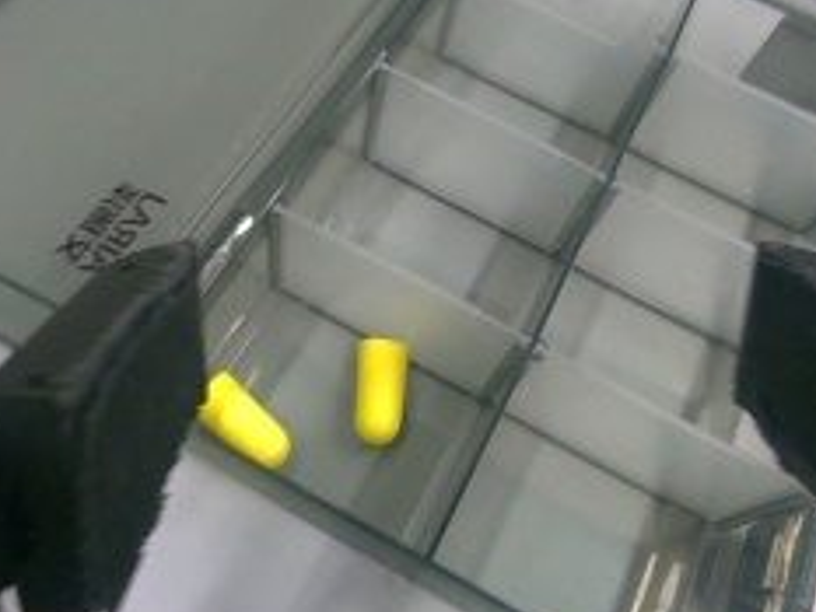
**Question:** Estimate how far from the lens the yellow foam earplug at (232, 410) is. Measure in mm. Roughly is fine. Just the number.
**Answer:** 177

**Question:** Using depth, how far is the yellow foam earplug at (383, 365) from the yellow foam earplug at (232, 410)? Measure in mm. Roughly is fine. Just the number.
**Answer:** 37

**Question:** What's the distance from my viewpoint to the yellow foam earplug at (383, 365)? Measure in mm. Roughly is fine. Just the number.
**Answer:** 183

